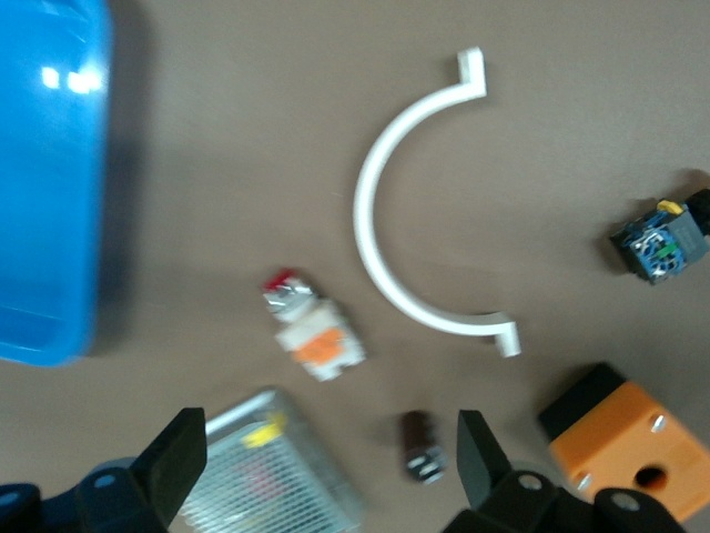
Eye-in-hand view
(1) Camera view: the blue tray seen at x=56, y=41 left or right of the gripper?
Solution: left
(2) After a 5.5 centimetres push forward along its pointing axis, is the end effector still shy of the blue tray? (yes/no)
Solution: yes
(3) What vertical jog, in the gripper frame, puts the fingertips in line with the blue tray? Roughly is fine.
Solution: up 20 centimetres
